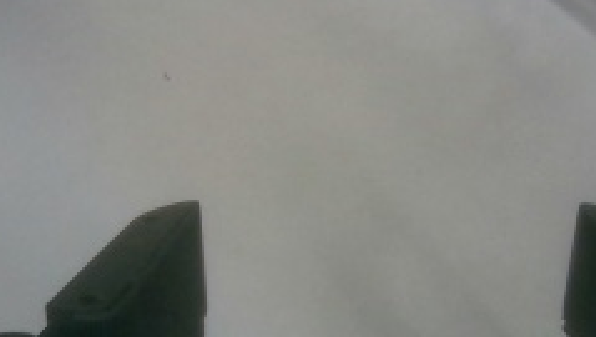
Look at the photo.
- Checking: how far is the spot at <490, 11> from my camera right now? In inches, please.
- Approximately 8.3 inches.
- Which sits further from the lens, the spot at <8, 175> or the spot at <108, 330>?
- The spot at <8, 175>.
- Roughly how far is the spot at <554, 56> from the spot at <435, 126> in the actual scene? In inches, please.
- Approximately 2.2 inches.
